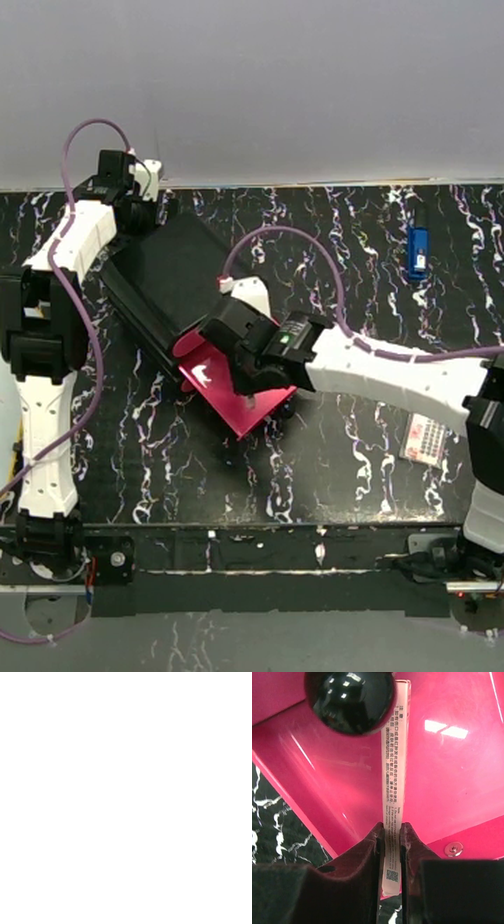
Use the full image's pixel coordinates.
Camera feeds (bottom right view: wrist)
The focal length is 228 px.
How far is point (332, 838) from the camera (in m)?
0.17
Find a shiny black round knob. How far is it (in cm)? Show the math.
Position in the image: (350, 695)
Endpoints: (309, 703), (391, 703)
Apparent span = 391 − 309 = 82 px
Physical span ≈ 2.6 cm
Depth = focal length × physical span ÷ apparent span = 228 × 2.6 ÷ 82 = 7.2 cm
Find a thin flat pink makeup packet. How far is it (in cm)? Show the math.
Position in the image: (394, 777)
Endpoints: (381, 788), (404, 789)
Apparent span = √((404 − 381)² + (789 − 788)²) = 23 px
Physical span ≈ 1.2 cm
Depth = focal length × physical span ÷ apparent span = 228 × 1.2 ÷ 23 = 11.9 cm
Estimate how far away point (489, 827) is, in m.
0.19
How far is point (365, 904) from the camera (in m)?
0.07
